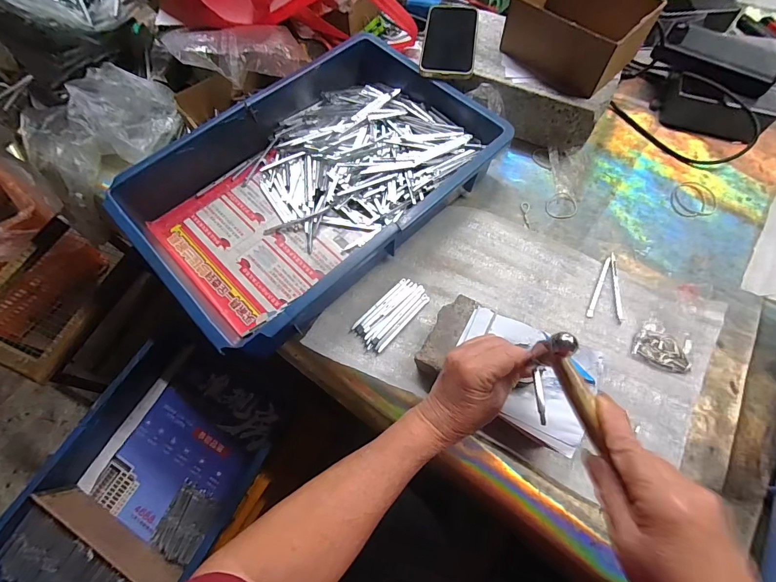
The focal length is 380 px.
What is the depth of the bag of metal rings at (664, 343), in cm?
42.0
